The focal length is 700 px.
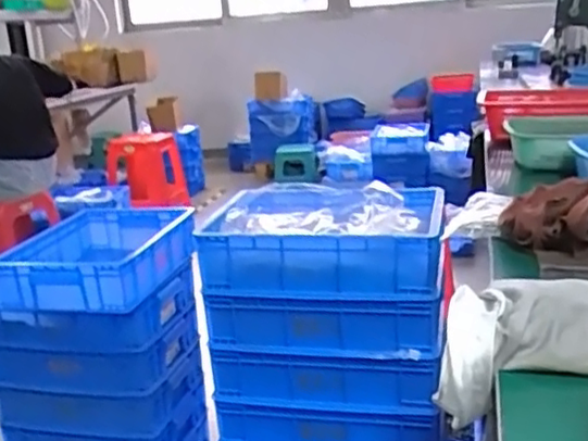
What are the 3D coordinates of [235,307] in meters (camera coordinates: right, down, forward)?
(-0.099, 0.148, 1.177)

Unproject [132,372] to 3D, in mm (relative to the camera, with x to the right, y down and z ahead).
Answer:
(-331, 310, 1426)

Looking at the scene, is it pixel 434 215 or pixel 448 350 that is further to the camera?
pixel 434 215

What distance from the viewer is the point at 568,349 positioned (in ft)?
1.932

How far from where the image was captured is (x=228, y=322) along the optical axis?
1.183m

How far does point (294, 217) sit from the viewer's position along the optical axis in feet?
4.260

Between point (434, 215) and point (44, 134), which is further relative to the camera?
point (44, 134)

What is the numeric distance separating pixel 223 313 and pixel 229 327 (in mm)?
28

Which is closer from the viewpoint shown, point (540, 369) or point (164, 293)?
point (540, 369)

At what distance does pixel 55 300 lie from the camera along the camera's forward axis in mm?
1366

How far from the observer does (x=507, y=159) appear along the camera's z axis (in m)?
1.442

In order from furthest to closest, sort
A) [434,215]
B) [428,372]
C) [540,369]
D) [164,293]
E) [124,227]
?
[124,227] > [164,293] > [434,215] > [428,372] > [540,369]

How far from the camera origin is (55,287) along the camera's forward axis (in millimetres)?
1349

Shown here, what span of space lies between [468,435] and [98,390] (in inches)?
33.76

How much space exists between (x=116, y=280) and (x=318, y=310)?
0.421 m

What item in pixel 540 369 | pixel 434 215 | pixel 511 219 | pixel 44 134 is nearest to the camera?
pixel 540 369

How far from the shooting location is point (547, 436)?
542 millimetres

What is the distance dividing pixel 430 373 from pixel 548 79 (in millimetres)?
1832

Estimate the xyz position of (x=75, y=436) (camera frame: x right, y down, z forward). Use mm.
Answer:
(-475, 469, 1518)

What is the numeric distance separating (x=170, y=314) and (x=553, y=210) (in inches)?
36.86

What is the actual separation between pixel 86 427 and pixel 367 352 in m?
0.704

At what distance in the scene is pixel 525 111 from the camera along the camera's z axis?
1.554m

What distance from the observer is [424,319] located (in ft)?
3.606
